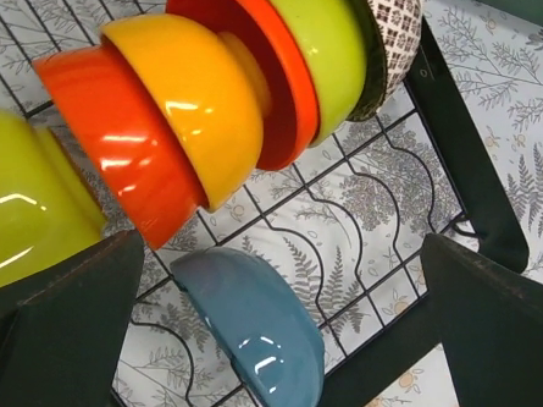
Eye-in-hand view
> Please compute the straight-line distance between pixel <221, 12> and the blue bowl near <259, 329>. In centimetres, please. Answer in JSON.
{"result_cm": 15.8}
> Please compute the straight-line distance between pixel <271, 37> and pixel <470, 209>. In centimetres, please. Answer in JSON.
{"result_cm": 22.5}
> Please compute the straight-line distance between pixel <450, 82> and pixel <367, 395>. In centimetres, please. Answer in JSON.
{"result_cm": 20.6}
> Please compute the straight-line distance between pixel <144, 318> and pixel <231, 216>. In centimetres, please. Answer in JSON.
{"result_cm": 8.9}
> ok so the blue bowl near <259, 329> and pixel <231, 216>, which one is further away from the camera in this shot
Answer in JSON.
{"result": "pixel <231, 216>"}
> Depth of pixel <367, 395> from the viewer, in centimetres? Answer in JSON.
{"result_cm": 30.4}
